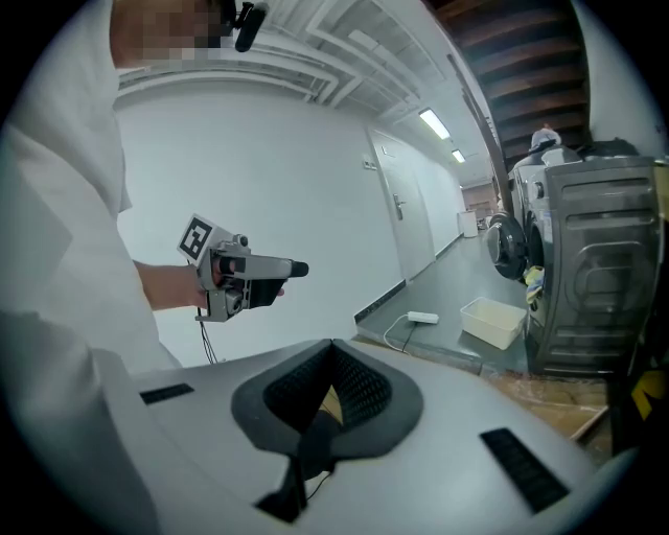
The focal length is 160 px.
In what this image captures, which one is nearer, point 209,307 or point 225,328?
point 209,307

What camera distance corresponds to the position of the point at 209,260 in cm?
17.5

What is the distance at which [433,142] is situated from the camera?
2.991 m

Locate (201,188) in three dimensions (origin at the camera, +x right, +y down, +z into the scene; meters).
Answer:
(-0.808, -0.457, 0.725)

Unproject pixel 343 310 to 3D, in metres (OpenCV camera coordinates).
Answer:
(0.072, 0.398, 1.301)

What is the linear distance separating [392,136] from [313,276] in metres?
2.551

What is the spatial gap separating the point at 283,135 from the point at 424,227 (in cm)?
234.9

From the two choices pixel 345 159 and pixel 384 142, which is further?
pixel 384 142

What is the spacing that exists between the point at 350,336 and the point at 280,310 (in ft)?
2.300

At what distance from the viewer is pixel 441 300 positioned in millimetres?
1300

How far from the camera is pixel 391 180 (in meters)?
1.850

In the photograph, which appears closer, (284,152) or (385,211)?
(284,152)

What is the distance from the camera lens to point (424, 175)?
2.598 metres

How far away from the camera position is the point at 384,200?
1.721 m

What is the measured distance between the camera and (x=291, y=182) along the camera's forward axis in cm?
107.3

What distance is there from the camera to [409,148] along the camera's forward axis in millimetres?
2332

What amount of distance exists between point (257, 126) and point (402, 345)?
193.2 centimetres

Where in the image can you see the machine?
(596, 273)
